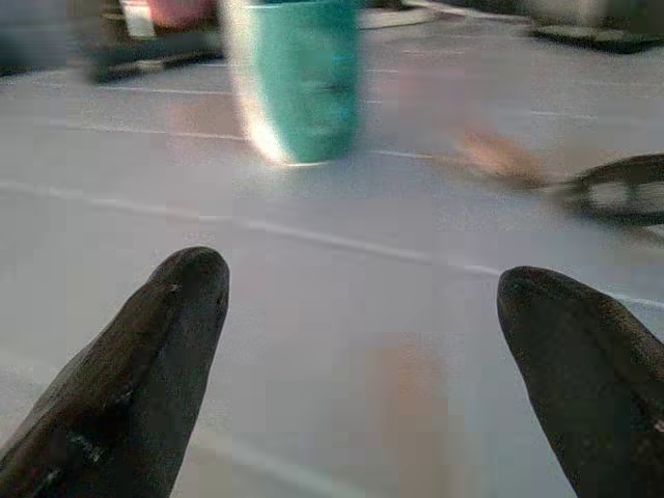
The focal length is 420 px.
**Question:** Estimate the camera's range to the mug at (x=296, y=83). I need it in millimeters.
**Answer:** 225 mm

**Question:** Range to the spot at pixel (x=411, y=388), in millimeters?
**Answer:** 137 mm

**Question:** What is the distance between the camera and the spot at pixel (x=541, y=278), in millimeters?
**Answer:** 91 mm

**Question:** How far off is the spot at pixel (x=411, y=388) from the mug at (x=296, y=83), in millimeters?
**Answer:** 166 mm

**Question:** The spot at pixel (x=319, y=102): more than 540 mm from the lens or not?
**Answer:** no

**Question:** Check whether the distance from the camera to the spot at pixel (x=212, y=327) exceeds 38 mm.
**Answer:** yes

